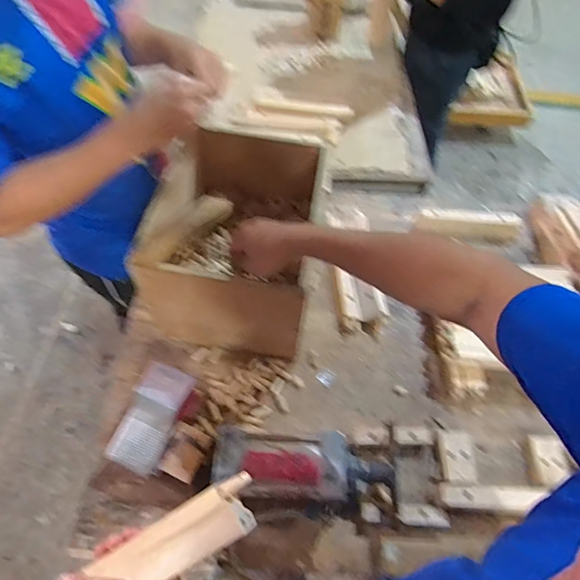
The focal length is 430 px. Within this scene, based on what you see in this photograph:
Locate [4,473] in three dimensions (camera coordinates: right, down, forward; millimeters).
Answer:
(-928, 595, 1383)

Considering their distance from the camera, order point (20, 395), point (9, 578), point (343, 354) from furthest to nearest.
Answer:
1. point (20, 395)
2. point (9, 578)
3. point (343, 354)

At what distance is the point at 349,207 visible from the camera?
0.98m

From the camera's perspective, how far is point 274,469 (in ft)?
1.97

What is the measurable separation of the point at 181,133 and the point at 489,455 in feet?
2.37

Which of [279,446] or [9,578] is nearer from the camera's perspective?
[279,446]

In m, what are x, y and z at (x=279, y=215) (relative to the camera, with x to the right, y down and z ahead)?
(-0.022, -0.156, 0.892)

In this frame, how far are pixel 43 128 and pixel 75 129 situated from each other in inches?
1.66

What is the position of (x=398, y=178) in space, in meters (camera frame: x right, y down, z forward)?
(0.269, -0.277, 1.055)

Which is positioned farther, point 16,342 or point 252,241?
point 16,342

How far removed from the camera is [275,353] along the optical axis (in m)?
0.77

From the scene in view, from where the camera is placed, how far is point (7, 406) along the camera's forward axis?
4.873ft

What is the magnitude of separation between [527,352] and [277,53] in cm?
131.2

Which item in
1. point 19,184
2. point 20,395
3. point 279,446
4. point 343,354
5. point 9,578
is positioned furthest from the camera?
point 20,395

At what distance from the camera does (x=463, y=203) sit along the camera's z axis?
2.30 metres

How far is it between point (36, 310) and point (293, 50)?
1.38 metres

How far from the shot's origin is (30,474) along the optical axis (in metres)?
1.39

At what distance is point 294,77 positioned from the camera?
4.117 ft

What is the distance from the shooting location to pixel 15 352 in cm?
160.2

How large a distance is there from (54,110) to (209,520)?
1.830 ft

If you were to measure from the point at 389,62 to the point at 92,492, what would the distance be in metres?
1.31

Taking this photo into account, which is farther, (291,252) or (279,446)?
(279,446)

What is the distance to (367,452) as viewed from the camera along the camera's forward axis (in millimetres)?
702
